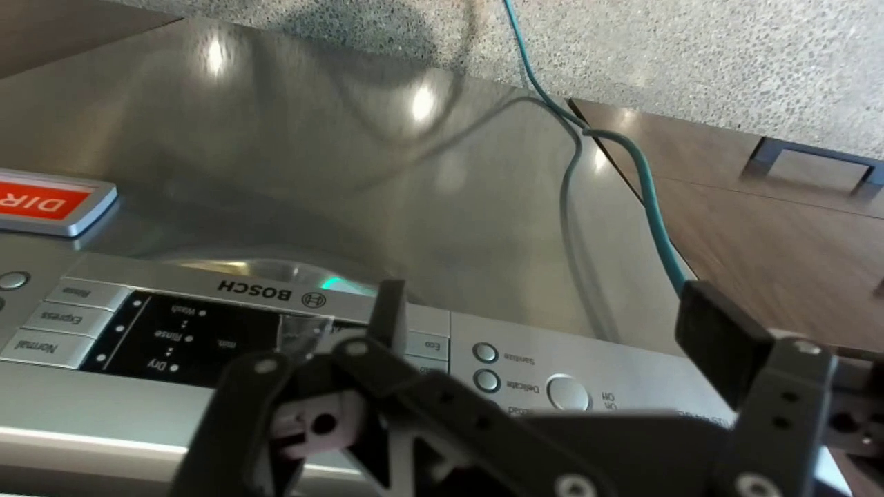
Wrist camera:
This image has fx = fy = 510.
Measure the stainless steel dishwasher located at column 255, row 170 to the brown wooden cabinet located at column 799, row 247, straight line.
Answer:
0.512 m
